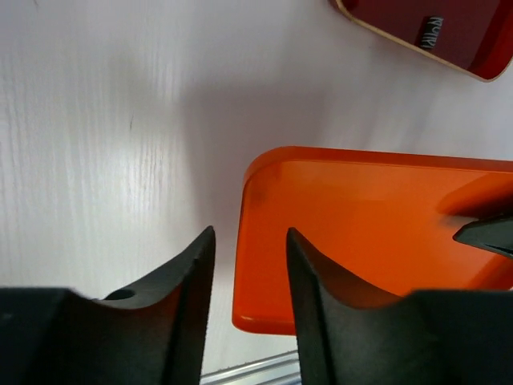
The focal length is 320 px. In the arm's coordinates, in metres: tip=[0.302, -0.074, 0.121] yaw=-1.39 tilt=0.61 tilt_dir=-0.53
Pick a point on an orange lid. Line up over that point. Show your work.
Orange lid: at (381, 212)
Going straight down, the gripper lands at: (190, 163)
Offset right in the picture ~ 0.075 m
Offset up in the picture ~ -0.002 m
Picture right, in the arm's axes = (cos(yaw), sin(yaw)) = (cos(-1.39), sin(-1.39)) = (0.180, -0.984)
Picture up, in the arm's axes = (-sin(yaw), cos(yaw)) = (0.984, 0.180)
Move = offset right * picture right + offset up * picture up = 0.075 * (0.180, -0.984) + (-0.002) * (0.984, 0.180) = (0.012, -0.074) m
Target = tip + move = (0.302, -0.074) + (0.012, -0.074) = (0.314, -0.148) m
Length of the move = sqrt(0.012**2 + (-0.074)**2) = 0.075 m
Already lined up (within 0.02 m)? 0.075 >= 0.02, so no
